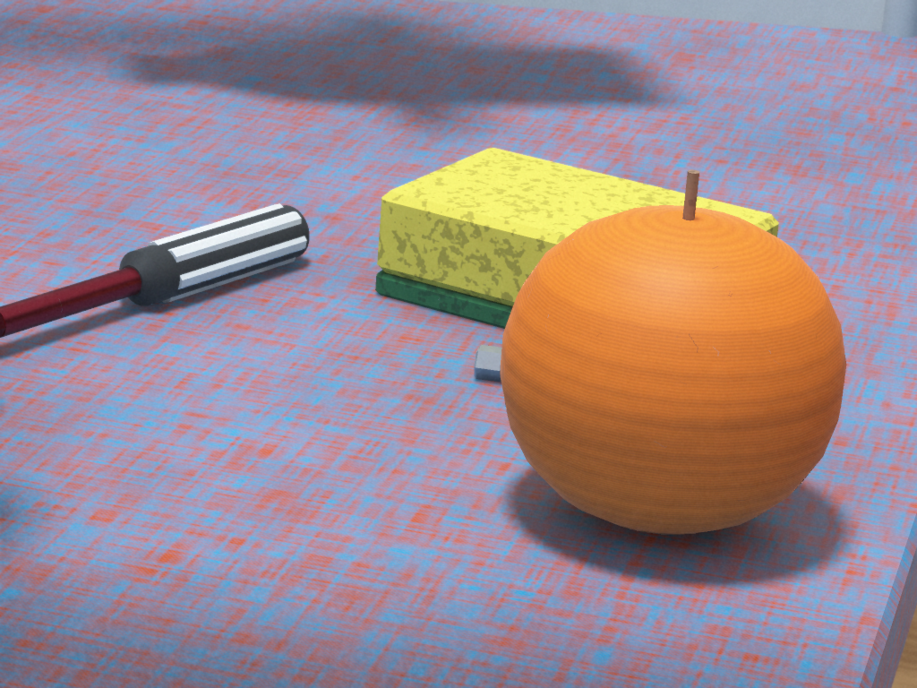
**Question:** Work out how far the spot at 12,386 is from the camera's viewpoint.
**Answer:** roughly 0.676 m

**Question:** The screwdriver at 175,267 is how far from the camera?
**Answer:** roughly 0.729 m

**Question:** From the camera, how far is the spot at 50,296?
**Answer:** roughly 0.703 m

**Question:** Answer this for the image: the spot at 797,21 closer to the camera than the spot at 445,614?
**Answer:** no

